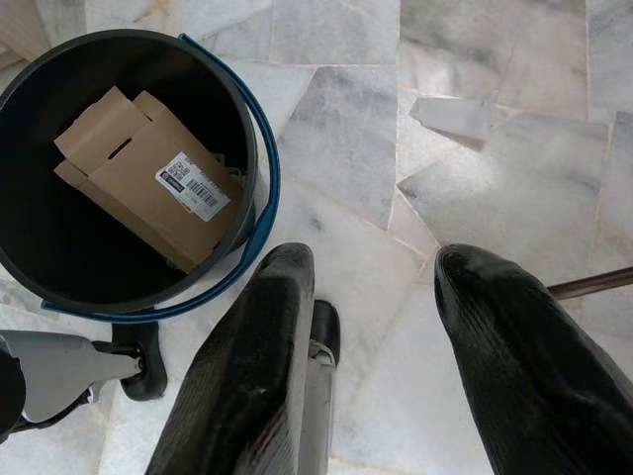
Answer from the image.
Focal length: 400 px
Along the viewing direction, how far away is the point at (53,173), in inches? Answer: 19.5
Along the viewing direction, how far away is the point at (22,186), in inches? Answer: 17.9
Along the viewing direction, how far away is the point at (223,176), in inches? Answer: 22.8
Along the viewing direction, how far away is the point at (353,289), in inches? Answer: 25.7
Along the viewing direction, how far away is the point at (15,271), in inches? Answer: 15.6
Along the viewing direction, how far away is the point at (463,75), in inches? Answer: 27.0
